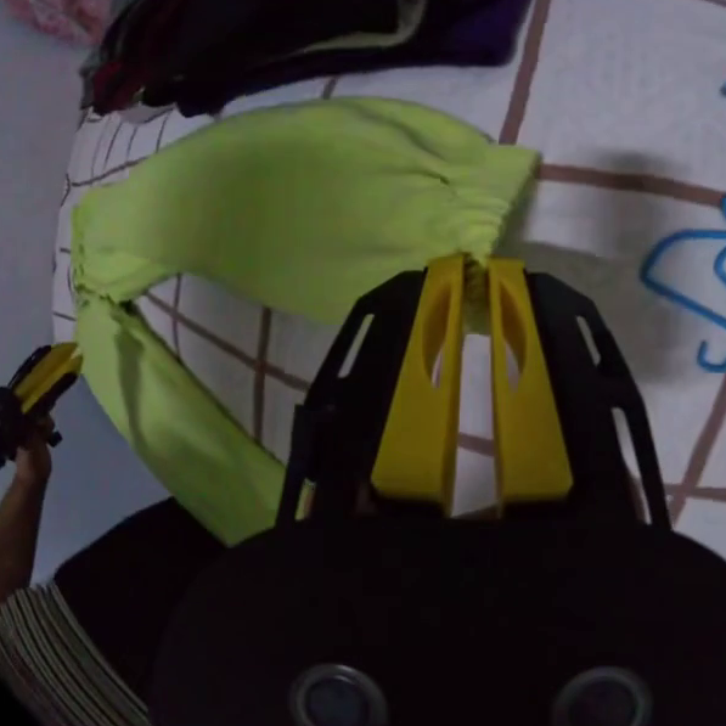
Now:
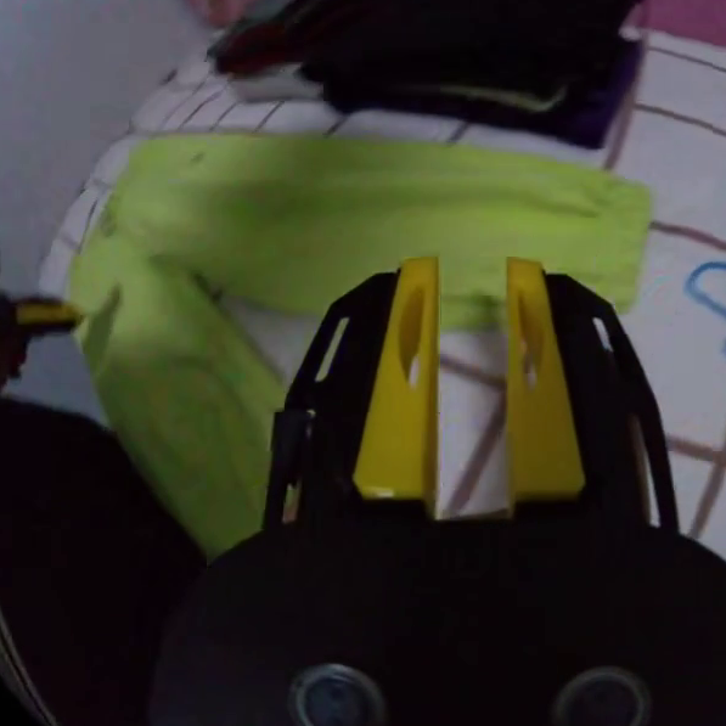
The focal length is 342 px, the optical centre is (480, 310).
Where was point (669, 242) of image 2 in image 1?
[617, 202]
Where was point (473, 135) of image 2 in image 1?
[344, 89]
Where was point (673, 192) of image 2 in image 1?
[624, 114]
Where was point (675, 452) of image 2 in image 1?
hidden
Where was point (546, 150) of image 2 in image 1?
[435, 86]
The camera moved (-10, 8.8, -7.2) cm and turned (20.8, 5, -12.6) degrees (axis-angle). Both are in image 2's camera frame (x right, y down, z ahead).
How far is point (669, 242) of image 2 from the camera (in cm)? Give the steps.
Match in image 1: (617, 202)
Lens distortion: too large to triangulate
Depth: about 28.2 cm
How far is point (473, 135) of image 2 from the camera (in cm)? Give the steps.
Match in image 1: (344, 89)
Lens distortion: too large to triangulate
Depth: about 37.1 cm
